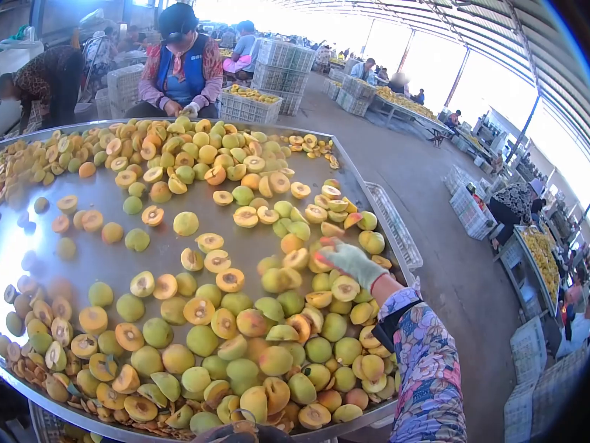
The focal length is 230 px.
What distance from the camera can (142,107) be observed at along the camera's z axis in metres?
0.81

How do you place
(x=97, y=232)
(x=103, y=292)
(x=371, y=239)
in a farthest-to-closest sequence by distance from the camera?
(x=371, y=239) → (x=97, y=232) → (x=103, y=292)

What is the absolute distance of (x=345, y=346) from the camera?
40.8cm

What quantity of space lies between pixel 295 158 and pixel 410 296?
2.287 ft

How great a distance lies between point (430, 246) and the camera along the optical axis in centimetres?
142.8

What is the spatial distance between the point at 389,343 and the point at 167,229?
56.6 centimetres

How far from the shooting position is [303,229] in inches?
21.13

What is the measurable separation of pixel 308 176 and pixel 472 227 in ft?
6.58

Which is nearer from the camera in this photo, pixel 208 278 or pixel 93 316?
pixel 93 316

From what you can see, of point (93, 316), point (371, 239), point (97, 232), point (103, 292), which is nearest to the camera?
point (93, 316)

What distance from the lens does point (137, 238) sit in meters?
0.42

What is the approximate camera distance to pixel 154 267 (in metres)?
0.43

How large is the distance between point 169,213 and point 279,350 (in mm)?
449

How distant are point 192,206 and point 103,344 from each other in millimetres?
433

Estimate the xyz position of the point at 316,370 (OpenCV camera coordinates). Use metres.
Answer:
(0.047, 0.278, 0.355)

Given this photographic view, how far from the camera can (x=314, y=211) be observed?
636 millimetres

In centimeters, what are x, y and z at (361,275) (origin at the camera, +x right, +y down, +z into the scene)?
(13.3, 10.6, 42.7)

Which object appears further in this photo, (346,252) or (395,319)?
(346,252)

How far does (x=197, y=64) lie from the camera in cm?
85.2

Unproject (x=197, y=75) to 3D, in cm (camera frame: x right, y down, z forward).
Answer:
(-46.6, -73.4, 87.3)

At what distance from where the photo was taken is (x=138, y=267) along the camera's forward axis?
0.41 m

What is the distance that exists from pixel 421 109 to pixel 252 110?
3.90 metres
